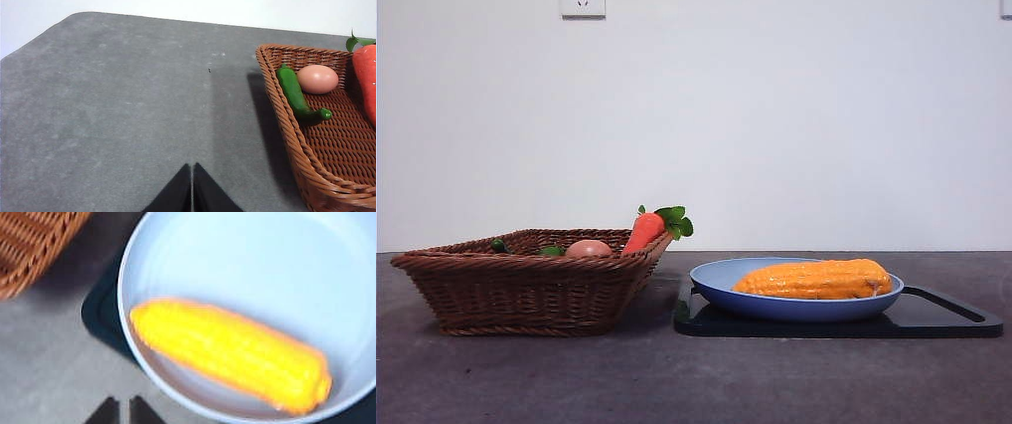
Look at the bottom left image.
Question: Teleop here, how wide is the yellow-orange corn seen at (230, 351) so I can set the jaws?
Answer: Best guess: 1.8 inches.

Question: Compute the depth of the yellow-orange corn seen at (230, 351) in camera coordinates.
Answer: Roughly 13.3 inches from the viewpoint.

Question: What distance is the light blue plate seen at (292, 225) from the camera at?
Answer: I'd estimate 16.4 inches.

